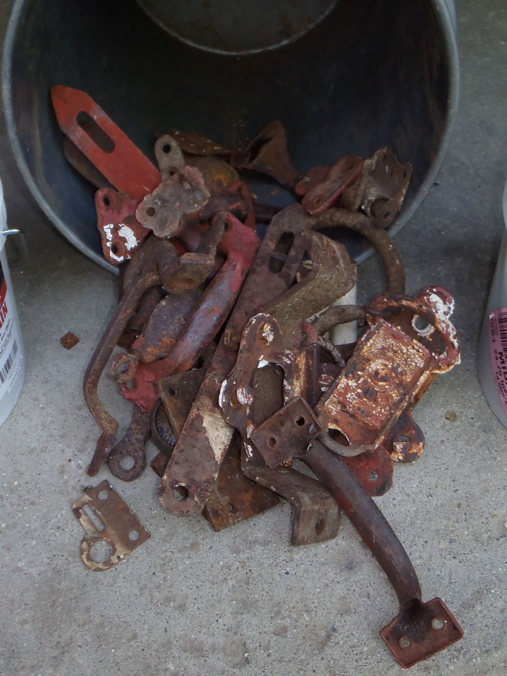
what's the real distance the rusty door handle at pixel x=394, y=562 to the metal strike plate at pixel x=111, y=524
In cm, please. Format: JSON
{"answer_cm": 22.1}
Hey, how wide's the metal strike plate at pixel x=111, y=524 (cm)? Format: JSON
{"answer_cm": 4.2}
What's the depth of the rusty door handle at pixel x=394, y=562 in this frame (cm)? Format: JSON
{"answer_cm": 70.6}
